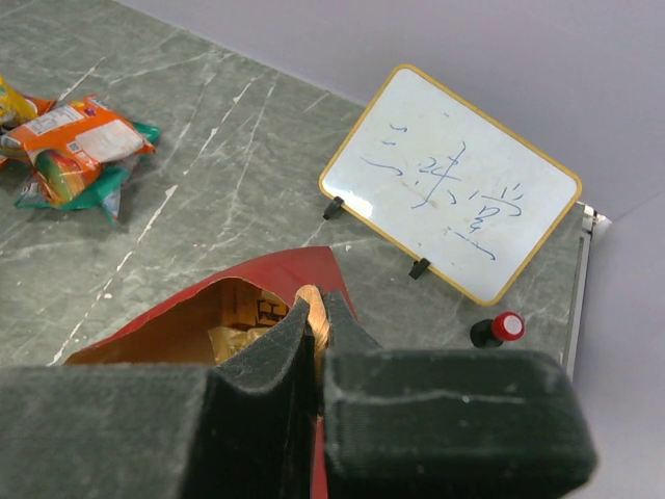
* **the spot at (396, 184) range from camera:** 22.1 in
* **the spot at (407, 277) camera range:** 22.8 in
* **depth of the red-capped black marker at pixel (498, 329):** 19.8 in
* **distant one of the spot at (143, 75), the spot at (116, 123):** the spot at (143, 75)
